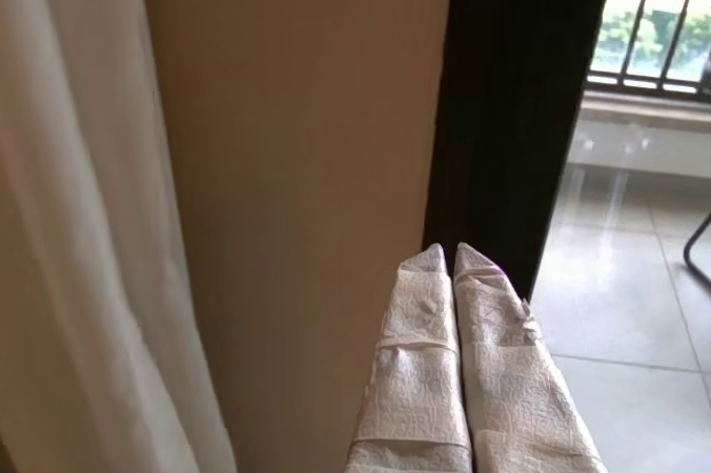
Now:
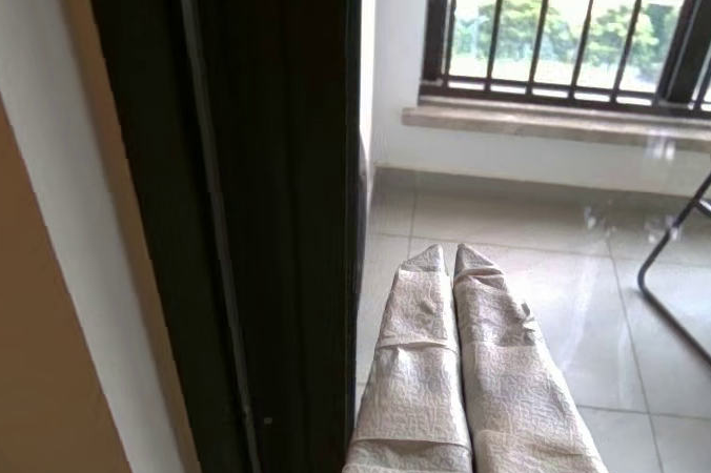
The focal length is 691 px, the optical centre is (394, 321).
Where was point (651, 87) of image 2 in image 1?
[696, 76]
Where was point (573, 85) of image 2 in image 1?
[623, 73]
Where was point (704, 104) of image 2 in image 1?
out of view
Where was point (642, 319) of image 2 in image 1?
[689, 289]
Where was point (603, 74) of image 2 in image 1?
[651, 63]
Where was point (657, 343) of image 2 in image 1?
[705, 311]
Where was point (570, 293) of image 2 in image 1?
[621, 266]
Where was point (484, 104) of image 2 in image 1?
hidden
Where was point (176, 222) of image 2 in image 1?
[459, 118]
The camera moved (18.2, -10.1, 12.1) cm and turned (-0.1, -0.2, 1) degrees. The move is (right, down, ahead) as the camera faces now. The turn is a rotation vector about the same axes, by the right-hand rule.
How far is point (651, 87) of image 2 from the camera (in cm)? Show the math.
Same point in image 1: (696, 76)
Lens distortion: small
Corrected for the turn = (696, 76) rotated by (0.1, 0.2, -1) degrees = (695, 69)
Shift in x = 695 - 651 = 44 px
Pixels from centre = 695 - 394 = 301 px
Depth = (focal length · move right - pixels from centre · move ahead) / shift = (691 · 18.2 - 301 · 12.1) / 44 = (12576.2 - 3642.1) / 44 = 8934.1 / 44 = 203.0 cm
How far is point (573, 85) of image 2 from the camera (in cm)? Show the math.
Same point in image 1: (623, 73)
Lens distortion: small
Corrected for the turn = (623, 73) rotated by (0.1, 0.2, -1) degrees = (621, 67)
Shift in x = 621 - 573 = 48 px
Pixels from centre = 621 - 394 = 227 px
Depth = (focal length · move right - pixels from centre · move ahead) / shift = (691 · 18.2 - 227 · 12.1) / 48 = (12576.2 - 2746.7) / 48 = 9829.5 / 48 = 204.8 cm
